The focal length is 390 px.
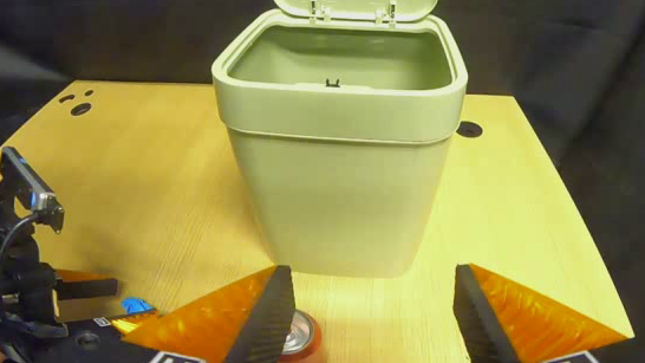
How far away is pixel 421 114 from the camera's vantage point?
24.5 cm

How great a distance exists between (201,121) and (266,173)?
1.420ft

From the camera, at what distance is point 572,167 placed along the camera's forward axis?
2.422ft

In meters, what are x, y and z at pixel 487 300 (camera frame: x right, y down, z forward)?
(0.054, 0.049, 0.116)

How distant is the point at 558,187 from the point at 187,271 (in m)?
0.54

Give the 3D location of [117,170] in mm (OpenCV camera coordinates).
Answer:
(-356, -4, 591)

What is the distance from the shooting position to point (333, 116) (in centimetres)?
25.8

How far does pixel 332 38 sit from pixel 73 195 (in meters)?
0.51

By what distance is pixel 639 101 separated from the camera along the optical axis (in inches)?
20.11

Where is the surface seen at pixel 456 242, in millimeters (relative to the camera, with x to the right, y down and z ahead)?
(167, 94, 460)

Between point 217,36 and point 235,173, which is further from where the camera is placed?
point 217,36

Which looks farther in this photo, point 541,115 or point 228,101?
point 541,115

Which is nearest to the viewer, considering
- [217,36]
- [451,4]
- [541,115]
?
[451,4]

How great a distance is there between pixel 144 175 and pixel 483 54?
0.64 meters

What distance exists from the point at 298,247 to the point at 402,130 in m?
0.20

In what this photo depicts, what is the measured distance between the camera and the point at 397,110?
24.5cm

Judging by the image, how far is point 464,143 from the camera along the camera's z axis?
0.60 meters

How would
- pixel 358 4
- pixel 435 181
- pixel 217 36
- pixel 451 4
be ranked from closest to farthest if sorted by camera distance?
pixel 435 181 → pixel 358 4 → pixel 451 4 → pixel 217 36

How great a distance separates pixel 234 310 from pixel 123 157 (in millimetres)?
596

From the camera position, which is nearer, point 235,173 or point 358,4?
point 358,4

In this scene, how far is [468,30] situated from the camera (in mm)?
571

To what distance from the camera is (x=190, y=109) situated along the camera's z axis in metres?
0.72

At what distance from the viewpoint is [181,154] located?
62.0 cm
